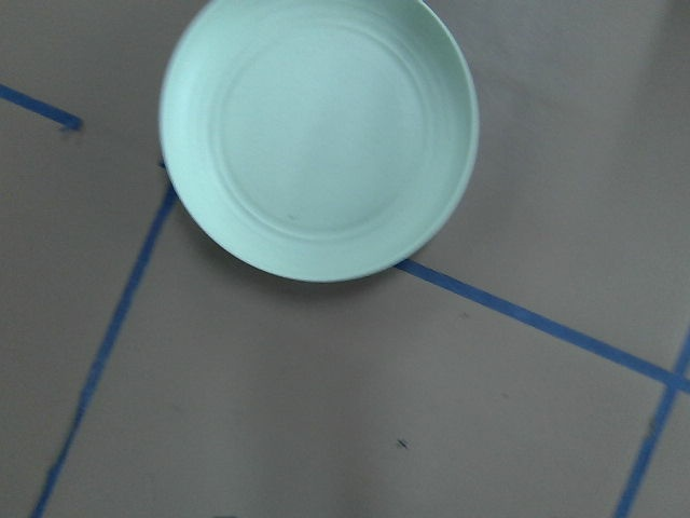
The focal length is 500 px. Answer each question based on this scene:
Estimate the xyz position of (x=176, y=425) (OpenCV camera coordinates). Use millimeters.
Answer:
(-132, 131, 387)

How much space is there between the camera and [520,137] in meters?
0.381

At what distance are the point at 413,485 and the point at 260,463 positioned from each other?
118 millimetres

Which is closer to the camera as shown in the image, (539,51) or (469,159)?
(469,159)

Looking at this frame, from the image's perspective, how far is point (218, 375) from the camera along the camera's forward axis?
1.268ft

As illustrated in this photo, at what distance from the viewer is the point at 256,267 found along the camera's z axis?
14.13 inches

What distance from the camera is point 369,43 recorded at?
0.379m

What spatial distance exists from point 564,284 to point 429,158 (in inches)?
5.48

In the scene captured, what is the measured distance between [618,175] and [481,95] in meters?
0.120

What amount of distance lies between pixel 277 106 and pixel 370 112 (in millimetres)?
71

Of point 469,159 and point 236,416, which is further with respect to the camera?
point 236,416

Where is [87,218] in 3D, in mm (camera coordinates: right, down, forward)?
(-206, -31, 396)

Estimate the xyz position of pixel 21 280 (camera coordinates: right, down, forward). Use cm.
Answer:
(-26.1, 1.8, 39.8)

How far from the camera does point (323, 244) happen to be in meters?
0.375

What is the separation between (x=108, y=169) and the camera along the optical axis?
39.7 centimetres

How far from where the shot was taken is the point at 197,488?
1.262 feet

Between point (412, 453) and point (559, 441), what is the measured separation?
0.361ft

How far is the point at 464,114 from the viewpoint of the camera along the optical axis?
0.361 meters

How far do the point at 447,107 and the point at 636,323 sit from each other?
21.4 centimetres

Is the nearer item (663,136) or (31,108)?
(663,136)

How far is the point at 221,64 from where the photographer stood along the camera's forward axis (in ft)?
1.243
